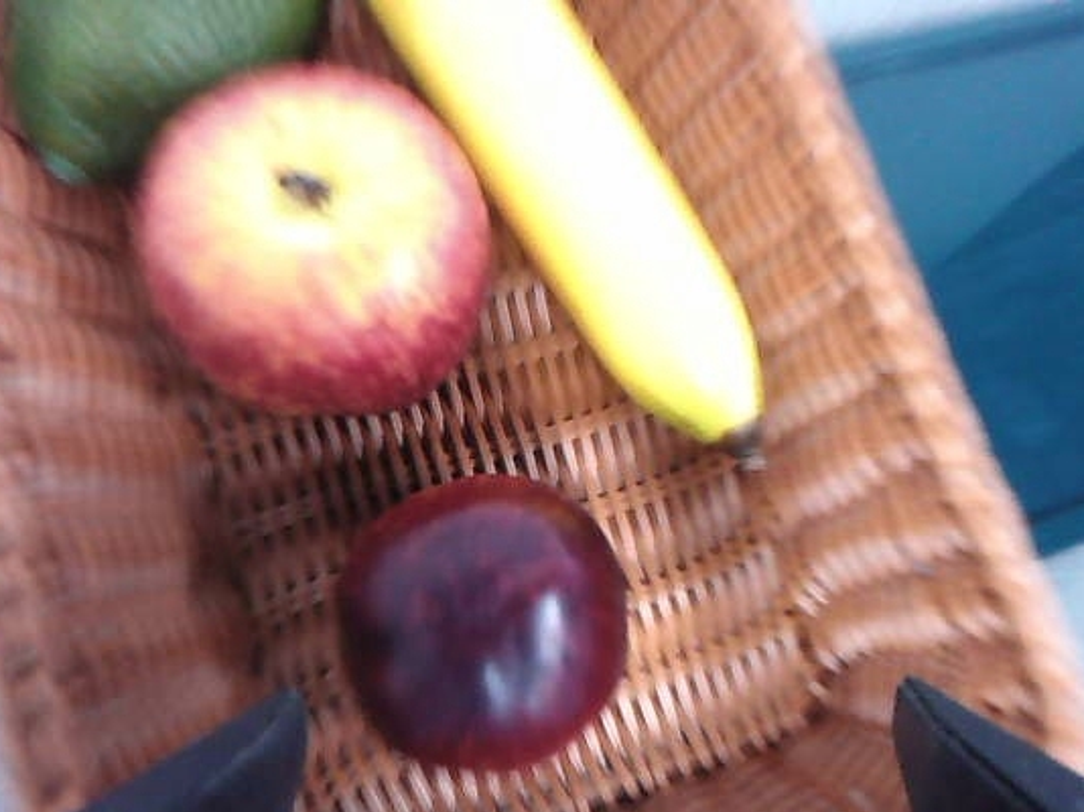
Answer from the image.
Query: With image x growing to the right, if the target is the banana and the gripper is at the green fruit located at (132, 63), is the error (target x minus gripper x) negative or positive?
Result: positive
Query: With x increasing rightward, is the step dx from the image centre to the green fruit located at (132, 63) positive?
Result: no
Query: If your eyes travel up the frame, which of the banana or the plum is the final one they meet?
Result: the banana
